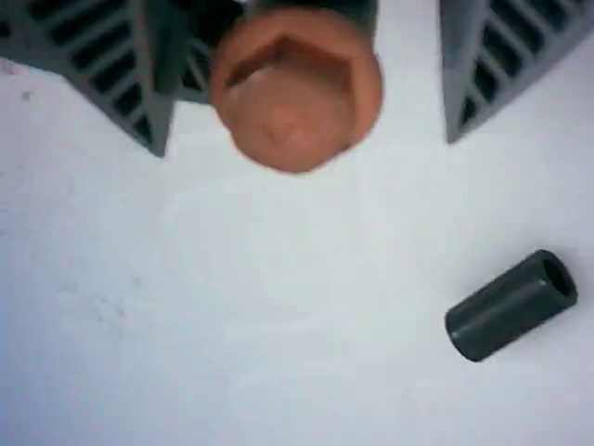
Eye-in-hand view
- Depth reading at the spot at pixel (53,354)?
[1] 10.4 cm
[2] 45.6 cm
[3] 21.8 cm
[4] 5.0 cm
- [3] 21.8 cm
- From the camera, how far is the spot at pixel (58,401)?
[1] 37.8 cm
[2] 68.6 cm
[3] 20.8 cm
[4] 124.7 cm
- [3] 20.8 cm
- In the actual world, the spot at pixel (223,427) is how far from the spot at pixel (58,401)?
[1] 21.3 cm
[2] 8.3 cm
[3] 13.3 cm
- [2] 8.3 cm
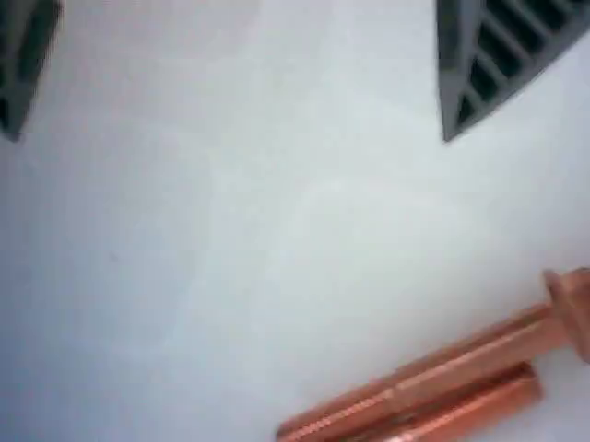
- Depth reading at the spot at pixel (173,140)?
[1] 10.8 cm
[2] 21.5 cm
[3] 42.7 cm
[4] 84.9 cm
- [2] 21.5 cm
- From the camera, how far is the spot at pixel (288,16)?
[1] 10.6 cm
[2] 22.5 cm
- [2] 22.5 cm
- In the actual world, the spot at pixel (111,396) is how far from the spot at pixel (173,140)?
[1] 28.5 cm
[2] 13.0 cm
- [2] 13.0 cm
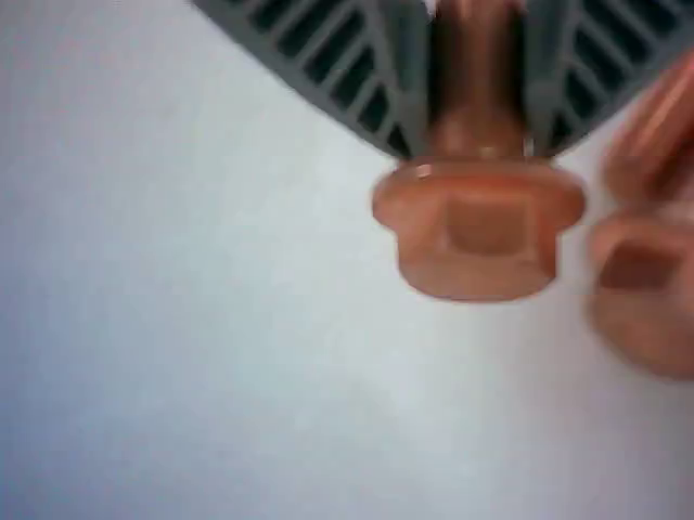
- Depth reading at the spot at pixel (244,298)?
[1] 17.0 cm
[2] 32.1 cm
[3] 60.3 cm
[4] 9.1 cm
- [1] 17.0 cm
- From the camera, how far is the white sheet at (217,359)?
[1] 18.1 cm
[2] 38.5 cm
[3] 8.5 cm
- [1] 18.1 cm
- In the actual world, the spot at pixel (43,343) is how far from the white sheet at (217,359)?
[1] 11.0 cm
[2] 6.6 cm
- [2] 6.6 cm
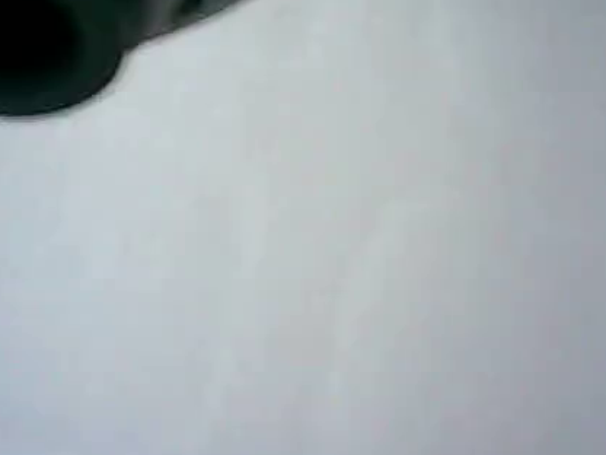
- Depth reading at the spot at pixel (306,207)?
[1] 2.6 cm
[2] 5.4 cm
[3] 23.6 cm
[4] 11.2 cm
- [3] 23.6 cm
- From the camera, how far is the spot at pixel (292,148)?
[1] 79.3 cm
[2] 42.9 cm
[3] 23.2 cm
- [3] 23.2 cm
- In the actual world, the spot at pixel (306,207) is how far from the spot at pixel (468,5)?
[1] 5.6 cm
[2] 14.0 cm
[3] 8.8 cm
- [3] 8.8 cm
